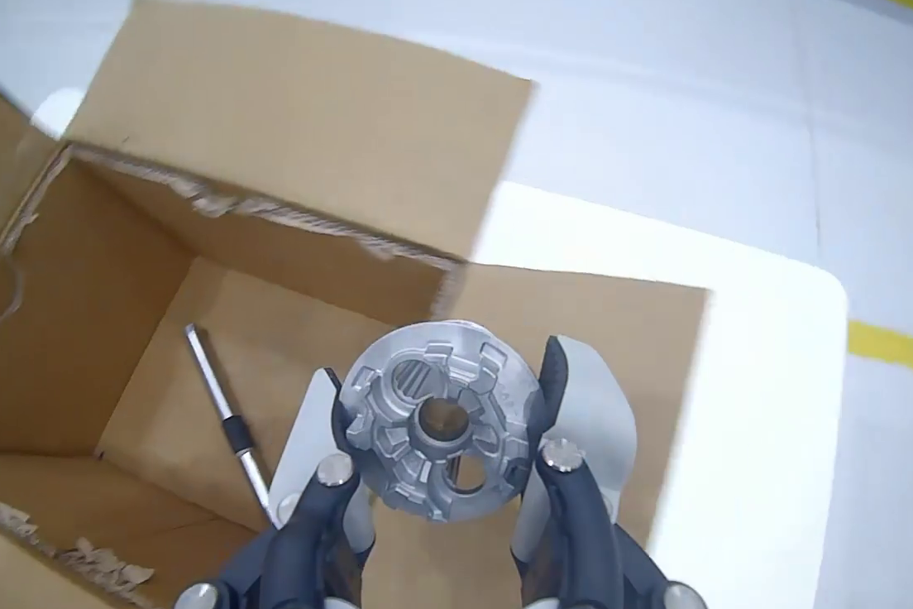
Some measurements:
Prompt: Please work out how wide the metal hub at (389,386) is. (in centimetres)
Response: 5.1 centimetres

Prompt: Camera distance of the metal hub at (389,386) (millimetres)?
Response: The camera is 113 millimetres from the metal hub at (389,386).

